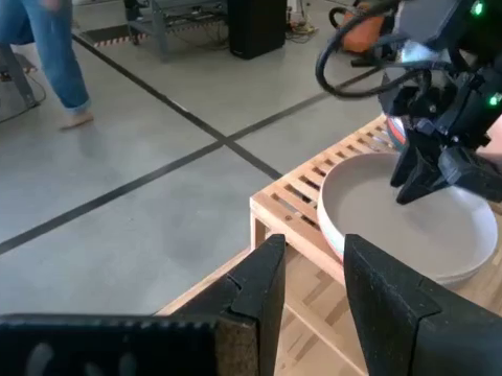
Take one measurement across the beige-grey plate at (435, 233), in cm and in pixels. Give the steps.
Physical size ≈ 18.5 cm
Edge pixels: (320, 193), (496, 239)
Size in the image = √((496 - 320)² + (239 - 193)²) = 182 px
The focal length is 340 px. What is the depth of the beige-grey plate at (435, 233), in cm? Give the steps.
Distance from the camera = focal length × physical size / size in the image = 340 × 18.5 / 182 = 34.6 cm
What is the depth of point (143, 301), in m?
1.412
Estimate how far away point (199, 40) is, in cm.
376.1
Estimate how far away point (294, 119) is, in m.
2.629
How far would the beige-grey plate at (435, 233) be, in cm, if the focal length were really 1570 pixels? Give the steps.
Distance from the camera = focal length × physical size / size in the image = 1570 × 18.5 / 182 = 159.6 cm
